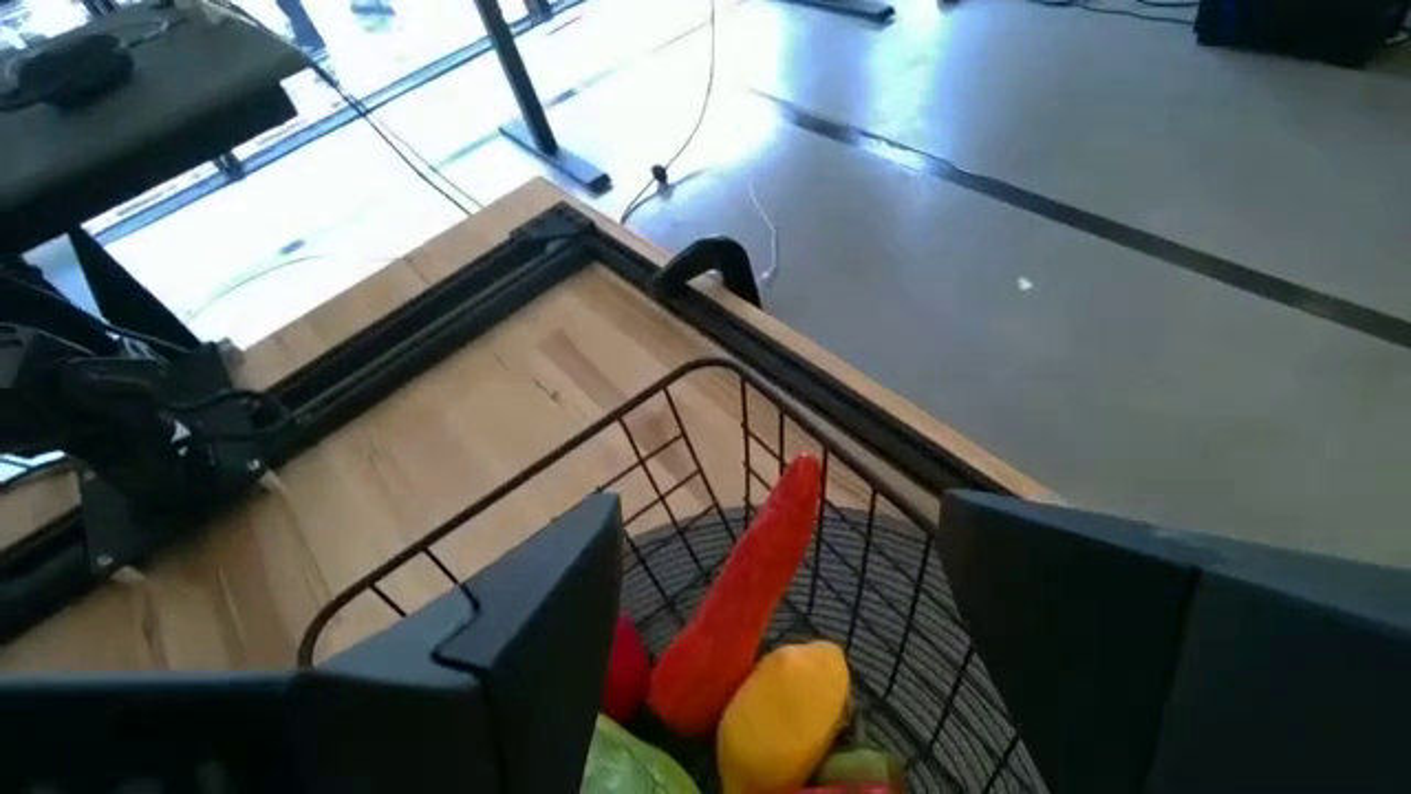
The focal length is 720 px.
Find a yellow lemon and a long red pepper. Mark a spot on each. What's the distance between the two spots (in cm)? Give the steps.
Yellow lemon: at (783, 706), depth ~ 30.5 cm
Long red pepper: at (739, 583), depth ~ 31.9 cm
Offset in the image plane ~ 5.3 cm
Depth offset = 31.9 - 30.5 = 1.4 cm
Straight-line distance = sqrt(offset in the image plane**2 + depth offset**2) = sqrt(5.3**2 + 1.4**2) = 5.5 cm
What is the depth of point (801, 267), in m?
1.996
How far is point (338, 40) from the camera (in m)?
3.222
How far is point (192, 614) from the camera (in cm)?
46.7
